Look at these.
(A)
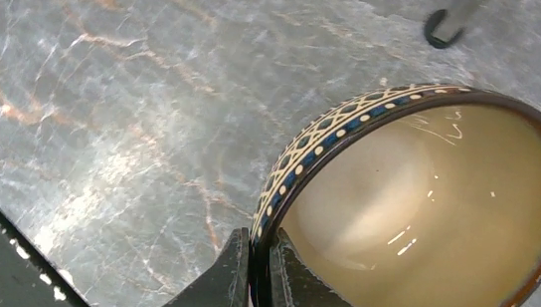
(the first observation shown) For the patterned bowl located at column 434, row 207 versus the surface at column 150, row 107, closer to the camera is the patterned bowl located at column 434, row 207.
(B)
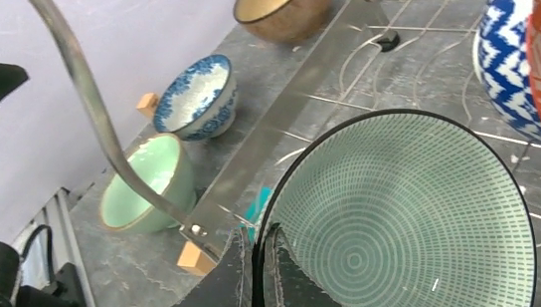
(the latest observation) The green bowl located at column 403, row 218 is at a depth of 17.0 centimetres.
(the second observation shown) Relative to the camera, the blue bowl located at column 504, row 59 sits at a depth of 19.8 centimetres.
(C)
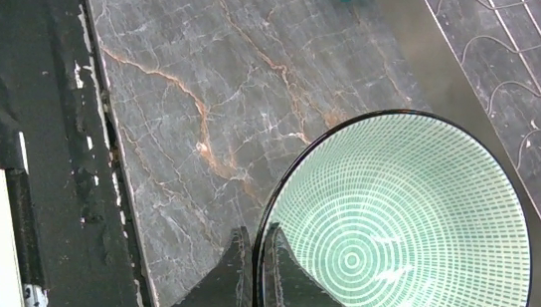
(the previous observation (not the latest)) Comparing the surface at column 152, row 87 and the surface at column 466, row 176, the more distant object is the surface at column 152, row 87.
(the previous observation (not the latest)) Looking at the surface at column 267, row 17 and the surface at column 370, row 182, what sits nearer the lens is the surface at column 370, row 182.
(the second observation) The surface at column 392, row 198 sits 16.8 centimetres from the camera.
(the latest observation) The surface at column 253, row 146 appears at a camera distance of 25.5 centimetres.
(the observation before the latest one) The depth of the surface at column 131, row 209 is 45.9 centimetres.
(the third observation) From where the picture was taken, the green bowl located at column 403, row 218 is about 17.6 centimetres away.
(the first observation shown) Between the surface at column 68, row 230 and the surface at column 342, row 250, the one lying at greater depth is the surface at column 68, row 230.
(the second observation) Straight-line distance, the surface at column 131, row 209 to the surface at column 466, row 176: 37.5 centimetres.
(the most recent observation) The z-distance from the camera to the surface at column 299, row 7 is 31.5 centimetres.
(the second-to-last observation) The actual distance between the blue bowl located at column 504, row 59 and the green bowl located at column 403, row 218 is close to 9.0 centimetres.
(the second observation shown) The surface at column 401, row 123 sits 15.1 centimetres from the camera.
